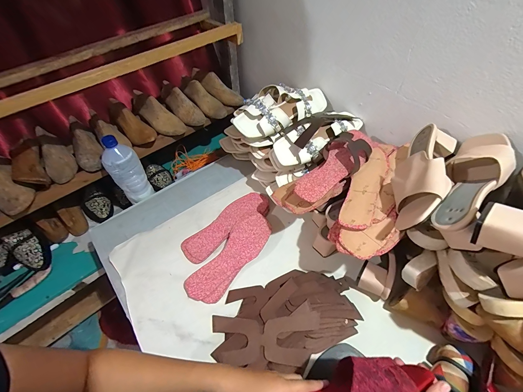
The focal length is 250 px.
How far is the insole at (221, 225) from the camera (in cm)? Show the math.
Endpoints: (184, 255), (267, 197)
Real size ≈ 26.0 cm
Apparent size = √((267 − 184)² + (255 − 197)²) = 101 px
Distance = focal length × real size / apparent size = 250 × 26.0 / 101 = 64.4 cm
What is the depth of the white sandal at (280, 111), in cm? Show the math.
Endpoints: (236, 128), (318, 88)
Real size ≈ 23.5 cm
Apparent size = √((318 − 236)² + (128 − 88)²) = 91 px
Distance = focal length × real size / apparent size = 250 × 23.5 / 91 = 64.6 cm
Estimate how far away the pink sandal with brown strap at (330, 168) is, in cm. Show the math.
Endpoints: (296, 194), (366, 135)
Real size ≈ 19.4 cm
Apparent size = √((366 − 296)² + (194 − 135)²) = 92 px
Distance = focal length × real size / apparent size = 250 × 19.4 / 92 = 52.7 cm
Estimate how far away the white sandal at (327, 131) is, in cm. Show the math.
Endpoints: (272, 165), (351, 114)
Real size ≈ 22.8 cm
Apparent size = √((351 − 272)² + (165 − 114)²) = 94 px
Distance = focal length × real size / apparent size = 250 × 22.8 / 94 = 60.6 cm
